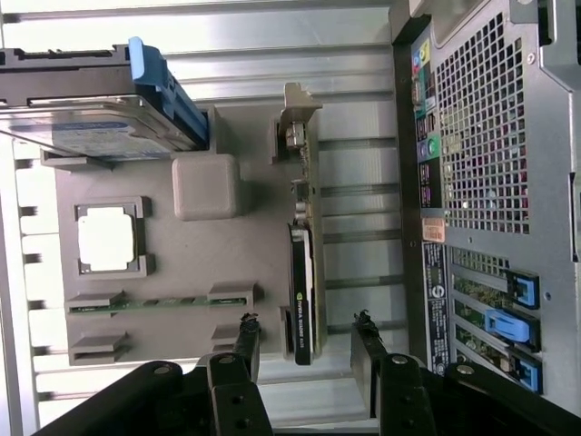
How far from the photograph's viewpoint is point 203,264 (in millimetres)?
299

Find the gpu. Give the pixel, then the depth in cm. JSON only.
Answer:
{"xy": [304, 273], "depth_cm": 22.5}

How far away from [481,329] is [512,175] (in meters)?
0.117

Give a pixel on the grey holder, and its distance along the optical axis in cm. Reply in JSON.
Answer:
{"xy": [182, 263], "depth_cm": 29.8}

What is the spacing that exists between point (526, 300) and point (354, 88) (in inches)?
8.33

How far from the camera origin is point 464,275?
25.5 centimetres

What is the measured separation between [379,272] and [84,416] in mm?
261

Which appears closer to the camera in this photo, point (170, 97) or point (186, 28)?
point (170, 97)

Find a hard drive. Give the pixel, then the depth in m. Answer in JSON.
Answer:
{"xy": [100, 127], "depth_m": 0.185}

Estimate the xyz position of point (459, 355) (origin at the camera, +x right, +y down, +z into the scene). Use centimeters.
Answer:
(13.7, 10.7, 28.5)

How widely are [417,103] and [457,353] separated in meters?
0.204

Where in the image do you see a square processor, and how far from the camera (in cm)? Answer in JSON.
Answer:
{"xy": [107, 240], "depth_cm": 27.9}

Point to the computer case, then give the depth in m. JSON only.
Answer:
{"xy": [481, 136], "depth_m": 0.201}

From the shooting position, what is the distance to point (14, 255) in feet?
0.989

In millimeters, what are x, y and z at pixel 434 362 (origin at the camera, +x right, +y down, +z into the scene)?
(121, 118, 296)

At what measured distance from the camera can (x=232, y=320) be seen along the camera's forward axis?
0.984 feet

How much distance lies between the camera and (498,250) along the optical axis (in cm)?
19.1

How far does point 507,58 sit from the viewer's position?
17.4 cm

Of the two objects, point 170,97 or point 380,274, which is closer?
point 170,97

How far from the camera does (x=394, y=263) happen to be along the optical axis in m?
0.309

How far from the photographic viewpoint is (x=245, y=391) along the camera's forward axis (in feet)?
0.288

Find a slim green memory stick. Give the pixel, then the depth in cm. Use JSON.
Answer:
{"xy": [154, 304], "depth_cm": 28.1}

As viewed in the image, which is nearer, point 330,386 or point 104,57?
point 104,57
